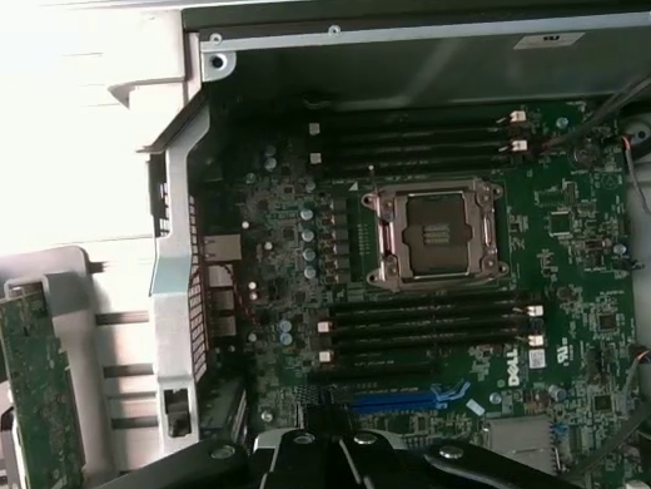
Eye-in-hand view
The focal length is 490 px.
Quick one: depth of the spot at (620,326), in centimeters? 37.3 cm
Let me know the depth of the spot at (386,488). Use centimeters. 8.6 cm
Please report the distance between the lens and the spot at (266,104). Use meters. 0.328 m
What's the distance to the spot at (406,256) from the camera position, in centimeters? 35.5 cm
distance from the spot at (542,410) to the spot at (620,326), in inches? 3.3 in
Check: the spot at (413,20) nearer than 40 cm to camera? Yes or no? Yes
